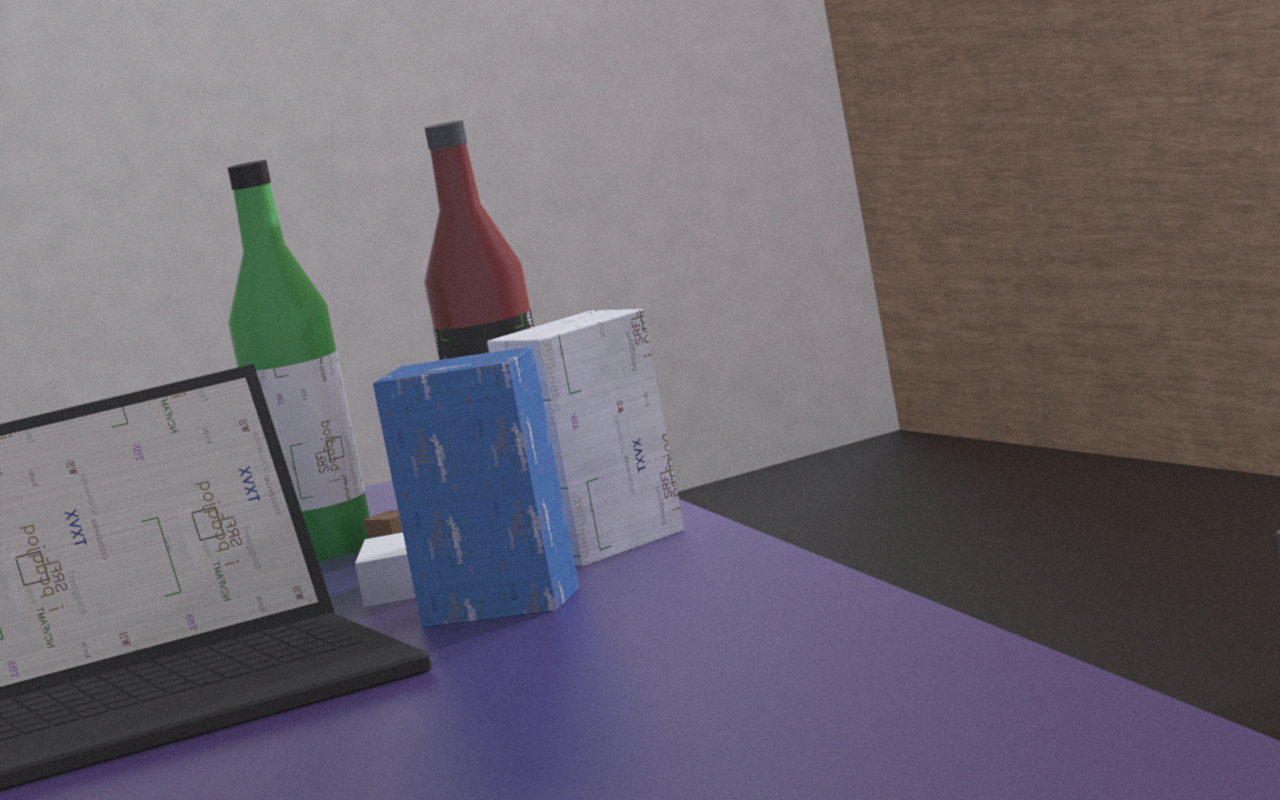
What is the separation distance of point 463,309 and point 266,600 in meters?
0.362

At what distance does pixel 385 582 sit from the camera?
235.9 centimetres

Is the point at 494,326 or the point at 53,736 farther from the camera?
the point at 494,326

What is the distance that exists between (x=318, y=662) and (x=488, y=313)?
18.97 inches

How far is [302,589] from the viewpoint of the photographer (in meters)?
2.302

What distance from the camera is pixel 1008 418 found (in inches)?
252.66

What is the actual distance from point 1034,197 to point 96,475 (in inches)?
159.13

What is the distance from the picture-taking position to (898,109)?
21.350 feet

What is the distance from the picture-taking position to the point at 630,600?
2221 millimetres

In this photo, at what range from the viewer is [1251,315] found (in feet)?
18.570

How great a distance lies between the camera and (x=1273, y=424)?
5678mm

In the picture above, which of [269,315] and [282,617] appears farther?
[269,315]

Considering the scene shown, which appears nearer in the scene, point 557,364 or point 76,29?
point 557,364

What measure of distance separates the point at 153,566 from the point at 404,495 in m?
0.181

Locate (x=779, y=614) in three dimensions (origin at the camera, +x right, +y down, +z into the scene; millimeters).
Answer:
(86, 132, 2100)

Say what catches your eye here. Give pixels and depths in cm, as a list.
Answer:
- block (384, 570): 235.7 cm

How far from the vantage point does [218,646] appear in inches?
88.85

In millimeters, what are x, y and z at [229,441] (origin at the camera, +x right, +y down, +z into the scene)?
(-280, 28, 2321)
